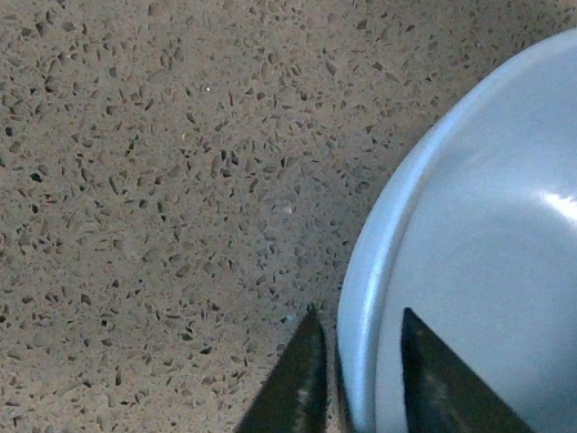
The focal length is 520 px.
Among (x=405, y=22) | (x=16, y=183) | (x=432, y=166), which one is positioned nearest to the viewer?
(x=432, y=166)

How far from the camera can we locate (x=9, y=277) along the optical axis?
0.112 m

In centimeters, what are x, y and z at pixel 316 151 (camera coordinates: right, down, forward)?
(0.7, -1.7, 13.1)

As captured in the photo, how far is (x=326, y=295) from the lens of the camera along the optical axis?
0.430 ft

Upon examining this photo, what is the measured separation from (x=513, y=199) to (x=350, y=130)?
0.151 feet

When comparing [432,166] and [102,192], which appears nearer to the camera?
[432,166]

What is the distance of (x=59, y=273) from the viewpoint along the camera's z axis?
11.5 centimetres

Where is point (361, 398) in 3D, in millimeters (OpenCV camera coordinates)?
(11, 27, 76)

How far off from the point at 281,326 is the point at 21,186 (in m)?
0.067

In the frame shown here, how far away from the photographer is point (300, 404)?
72 mm

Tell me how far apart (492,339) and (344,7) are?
9.5 cm

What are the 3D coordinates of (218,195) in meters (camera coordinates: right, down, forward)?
(-0.017, -0.005, 0.125)

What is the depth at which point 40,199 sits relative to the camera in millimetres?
114

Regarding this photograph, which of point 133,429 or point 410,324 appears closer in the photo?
point 410,324

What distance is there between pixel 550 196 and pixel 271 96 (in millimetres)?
79

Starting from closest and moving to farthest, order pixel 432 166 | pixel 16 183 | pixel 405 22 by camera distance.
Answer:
pixel 432 166
pixel 16 183
pixel 405 22

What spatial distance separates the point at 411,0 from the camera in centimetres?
14.0

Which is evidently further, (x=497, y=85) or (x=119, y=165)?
(x=119, y=165)

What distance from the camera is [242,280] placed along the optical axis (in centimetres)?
12.6

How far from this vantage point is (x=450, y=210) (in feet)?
0.402

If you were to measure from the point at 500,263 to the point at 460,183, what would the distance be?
2.8 cm

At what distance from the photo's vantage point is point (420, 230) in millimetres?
118

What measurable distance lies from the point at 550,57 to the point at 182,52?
0.263ft
